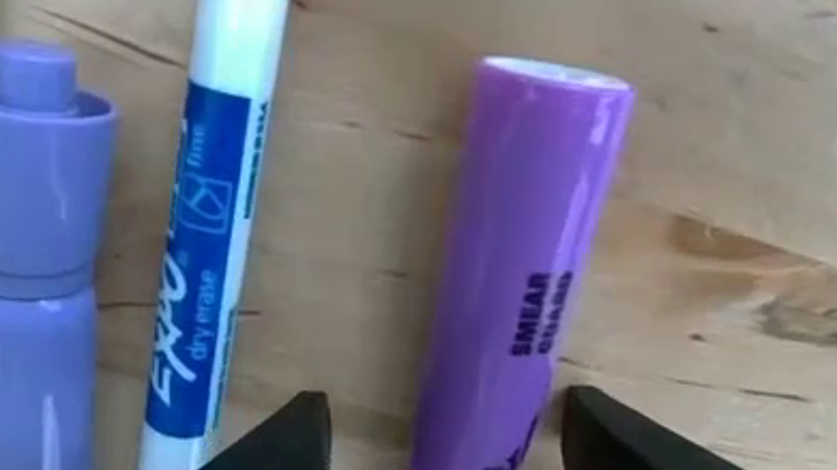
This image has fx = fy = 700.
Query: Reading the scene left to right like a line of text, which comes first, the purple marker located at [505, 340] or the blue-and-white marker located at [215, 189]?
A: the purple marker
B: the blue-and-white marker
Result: B
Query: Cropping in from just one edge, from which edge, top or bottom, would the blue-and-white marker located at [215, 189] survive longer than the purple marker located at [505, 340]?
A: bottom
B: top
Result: A
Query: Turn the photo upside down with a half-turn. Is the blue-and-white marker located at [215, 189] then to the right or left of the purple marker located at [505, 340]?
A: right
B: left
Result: A
